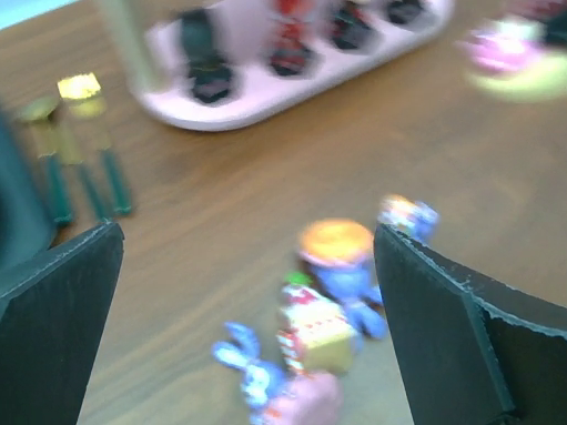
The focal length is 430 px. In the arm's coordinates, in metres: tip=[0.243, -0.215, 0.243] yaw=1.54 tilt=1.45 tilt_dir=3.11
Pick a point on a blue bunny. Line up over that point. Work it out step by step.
Blue bunny: pixel (265, 381)
Where the gripper would land: (272, 362)
Gap right in the picture ≈ -0.003 m
Gap up in the picture ≈ -0.019 m
Picture right, in the arm's axes = (cos(yaw), sin(yaw)) = (cos(1.54), sin(1.54)) = (0.031, 1.000)
Picture up, in the arm's axes = (-sin(yaw), cos(yaw)) = (-1.000, 0.031)
Move = gap right × picture right + gap up × picture up = -0.003 × (0.031, 1.000) + (-0.019) × (-1.000, 0.031) = (0.019, -0.004) m
Target = tip + move = (0.243, -0.215) + (0.019, -0.004) = (0.262, -0.219) m
Length of the move = √(0.019² + (-0.004)²) = 0.019 m
Lined up to begin with (within 0.02 m)? 0.019 < 0.02, so yes
